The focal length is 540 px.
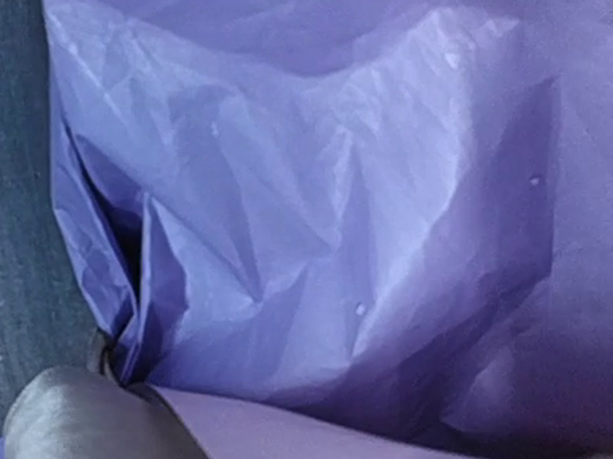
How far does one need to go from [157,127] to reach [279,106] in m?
0.02

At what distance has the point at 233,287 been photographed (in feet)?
0.26

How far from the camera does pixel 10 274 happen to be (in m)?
0.12

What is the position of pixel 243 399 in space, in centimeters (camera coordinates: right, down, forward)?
(-0.9, 2.4, 7.3)

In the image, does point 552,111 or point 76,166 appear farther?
point 76,166

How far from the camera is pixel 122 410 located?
0.231 ft

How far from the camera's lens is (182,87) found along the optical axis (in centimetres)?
6.3

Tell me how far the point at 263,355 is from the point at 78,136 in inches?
1.61

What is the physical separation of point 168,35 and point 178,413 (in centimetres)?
5.0

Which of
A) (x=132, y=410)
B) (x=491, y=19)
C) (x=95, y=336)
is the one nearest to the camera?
(x=491, y=19)

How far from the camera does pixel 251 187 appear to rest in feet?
0.22

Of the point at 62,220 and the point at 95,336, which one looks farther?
the point at 95,336

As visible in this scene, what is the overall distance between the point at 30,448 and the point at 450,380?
0.195ft

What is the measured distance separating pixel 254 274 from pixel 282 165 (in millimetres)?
17

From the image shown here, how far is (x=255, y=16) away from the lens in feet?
0.18

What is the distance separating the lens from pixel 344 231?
6.5 centimetres

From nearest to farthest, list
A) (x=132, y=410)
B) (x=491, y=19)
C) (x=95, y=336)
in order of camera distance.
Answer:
(x=491, y=19), (x=132, y=410), (x=95, y=336)

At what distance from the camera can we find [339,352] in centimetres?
6.6

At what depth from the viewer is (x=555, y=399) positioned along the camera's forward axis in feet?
0.22

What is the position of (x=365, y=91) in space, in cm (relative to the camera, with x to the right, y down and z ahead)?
(0.7, -1.5, 5.9)

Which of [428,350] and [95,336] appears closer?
[428,350]

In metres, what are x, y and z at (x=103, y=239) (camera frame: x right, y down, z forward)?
(-0.035, 0.002, 0.088)
